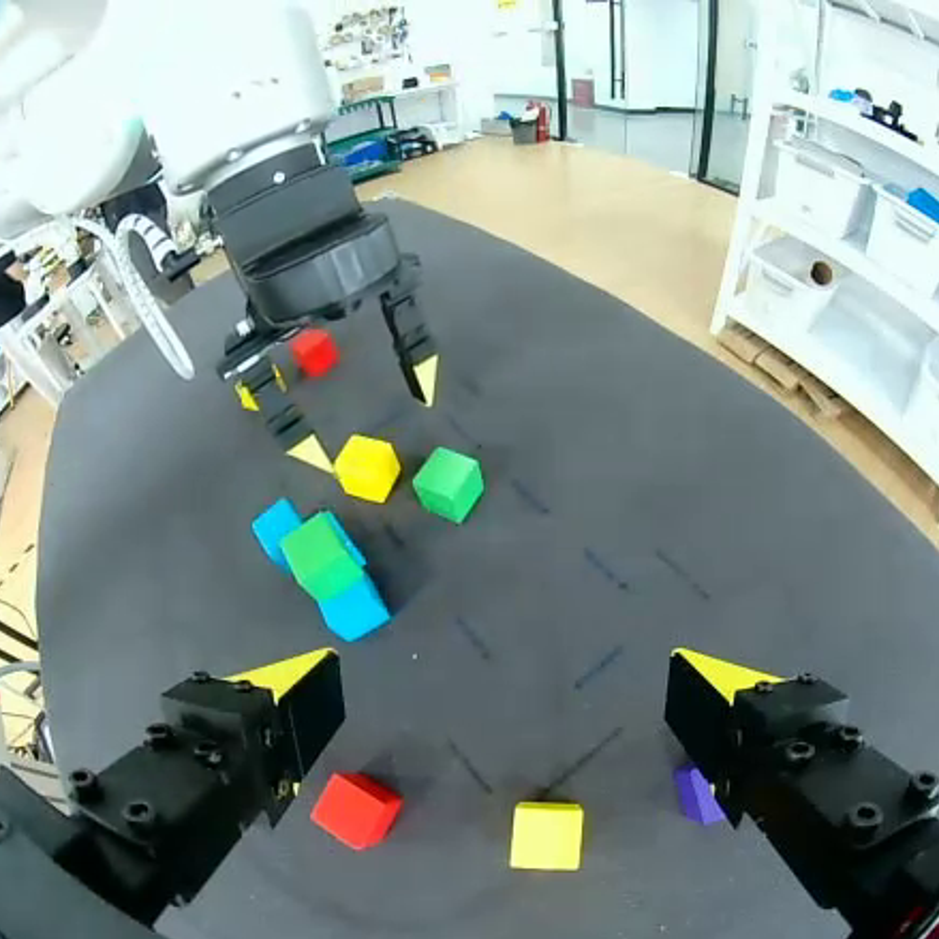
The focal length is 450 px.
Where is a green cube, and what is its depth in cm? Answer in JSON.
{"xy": [448, 482], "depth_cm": 26.3}
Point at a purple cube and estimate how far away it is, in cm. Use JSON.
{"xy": [694, 792], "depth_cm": 16.4}
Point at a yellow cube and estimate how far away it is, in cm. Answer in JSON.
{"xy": [546, 828], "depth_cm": 15.9}
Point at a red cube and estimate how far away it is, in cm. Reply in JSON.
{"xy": [358, 811], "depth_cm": 16.3}
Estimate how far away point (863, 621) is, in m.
0.224
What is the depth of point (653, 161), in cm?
274.6
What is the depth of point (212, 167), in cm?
13.2
